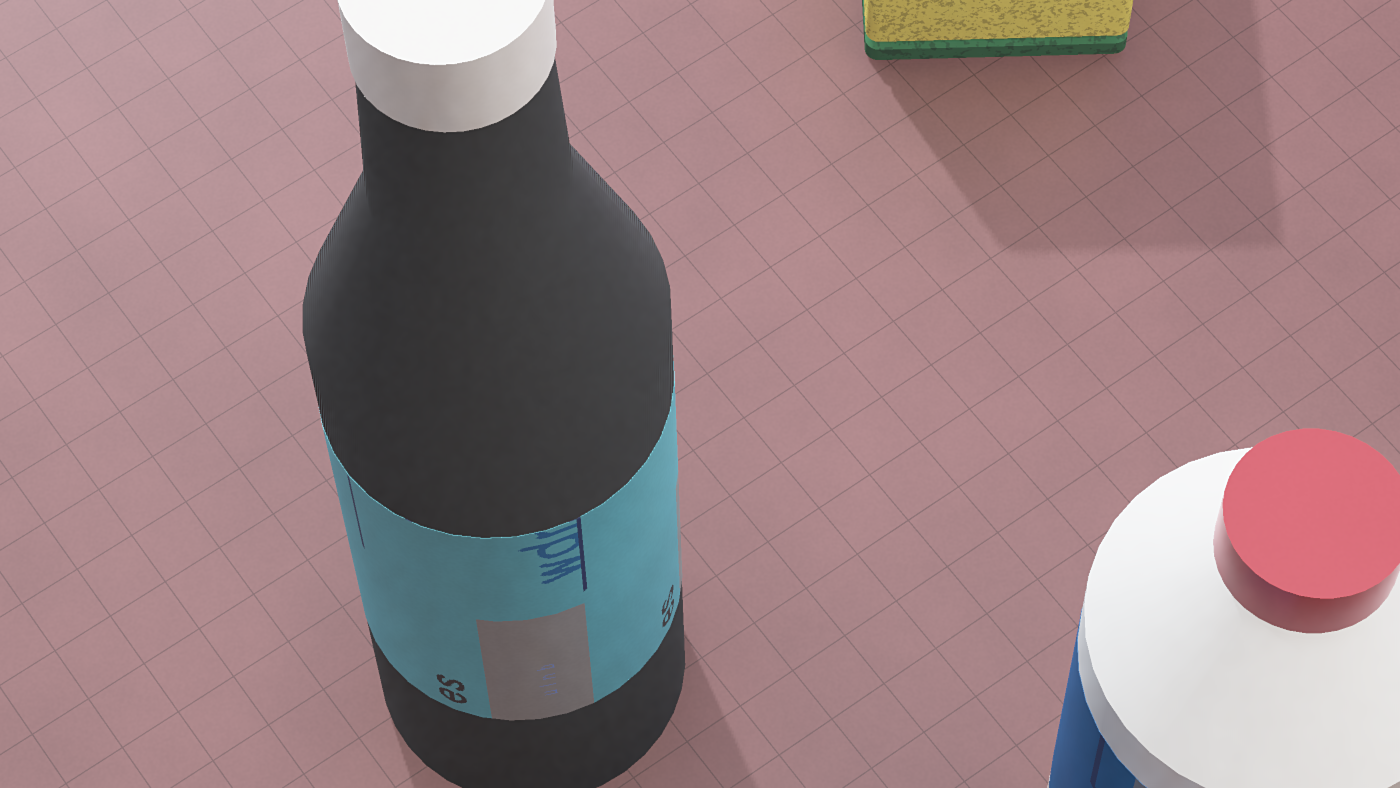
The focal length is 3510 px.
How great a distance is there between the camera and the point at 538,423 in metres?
0.55

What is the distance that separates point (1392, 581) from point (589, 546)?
132 millimetres

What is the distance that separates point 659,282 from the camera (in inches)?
22.30

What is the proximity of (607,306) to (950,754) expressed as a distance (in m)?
0.17

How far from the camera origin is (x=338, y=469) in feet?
1.93

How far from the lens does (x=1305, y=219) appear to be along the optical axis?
0.74m

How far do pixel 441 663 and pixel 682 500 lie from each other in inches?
3.77

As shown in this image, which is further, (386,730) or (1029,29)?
(1029,29)

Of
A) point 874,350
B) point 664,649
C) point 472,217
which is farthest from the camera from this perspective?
point 874,350

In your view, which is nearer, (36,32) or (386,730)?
(386,730)

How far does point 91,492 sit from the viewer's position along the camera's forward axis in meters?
0.71

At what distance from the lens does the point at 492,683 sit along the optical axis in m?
0.63

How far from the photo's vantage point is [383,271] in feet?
1.76

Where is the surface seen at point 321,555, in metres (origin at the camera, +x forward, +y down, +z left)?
(0.703, 0.032, 0.076)

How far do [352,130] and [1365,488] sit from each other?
275mm

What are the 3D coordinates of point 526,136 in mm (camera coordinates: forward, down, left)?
(506, -37, 25)

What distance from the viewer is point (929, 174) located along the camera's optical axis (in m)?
0.74

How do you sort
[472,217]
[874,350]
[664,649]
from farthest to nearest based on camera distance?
1. [874,350]
2. [664,649]
3. [472,217]

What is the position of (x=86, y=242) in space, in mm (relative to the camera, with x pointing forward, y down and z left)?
(738, -32, 129)

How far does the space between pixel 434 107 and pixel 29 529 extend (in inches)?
9.69

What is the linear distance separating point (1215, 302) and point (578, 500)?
0.20m

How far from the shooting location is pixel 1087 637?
58.9 cm

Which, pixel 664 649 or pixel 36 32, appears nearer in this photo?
pixel 664 649
